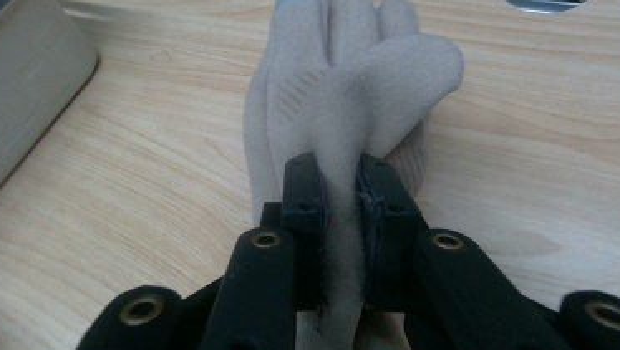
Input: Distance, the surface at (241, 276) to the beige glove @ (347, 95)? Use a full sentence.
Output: The distance of the surface at (241, 276) from the beige glove @ (347, 95) is about 3 inches.
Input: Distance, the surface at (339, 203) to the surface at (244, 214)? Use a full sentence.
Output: The distance of the surface at (339, 203) from the surface at (244, 214) is about 4 inches.
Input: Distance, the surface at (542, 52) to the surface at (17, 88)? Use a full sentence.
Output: The distance of the surface at (542, 52) from the surface at (17, 88) is about 13 inches.
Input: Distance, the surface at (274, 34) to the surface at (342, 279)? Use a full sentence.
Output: The distance of the surface at (274, 34) from the surface at (342, 279) is about 5 inches.
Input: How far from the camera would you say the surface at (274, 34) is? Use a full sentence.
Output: The z-distance from the camera to the surface at (274, 34) is 6 inches.
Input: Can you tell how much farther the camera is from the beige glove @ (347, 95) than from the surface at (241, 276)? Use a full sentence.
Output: The difference in camera distance, the beige glove @ (347, 95) minus the surface at (241, 276), is 2 inches.
